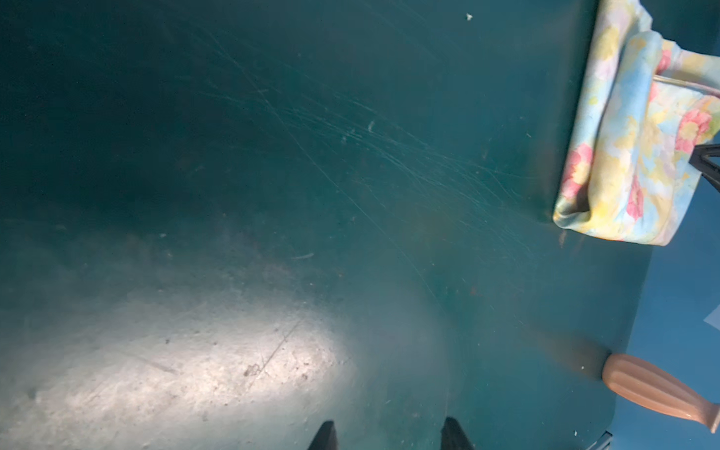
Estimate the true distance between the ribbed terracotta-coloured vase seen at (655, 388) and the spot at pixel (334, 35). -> Somewhere around 57.9 centimeters.
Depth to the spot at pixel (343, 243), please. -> It's about 18.1 centimeters away.
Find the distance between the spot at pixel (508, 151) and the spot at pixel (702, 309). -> My estimate is 49.6 centimeters.
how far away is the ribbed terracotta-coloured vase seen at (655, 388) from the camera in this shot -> It's about 42.2 centimeters away.
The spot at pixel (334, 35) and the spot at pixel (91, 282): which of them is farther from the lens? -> The spot at pixel (334, 35) lies farther out.
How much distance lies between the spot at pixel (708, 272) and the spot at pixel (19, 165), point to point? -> They're about 71.6 centimeters apart.
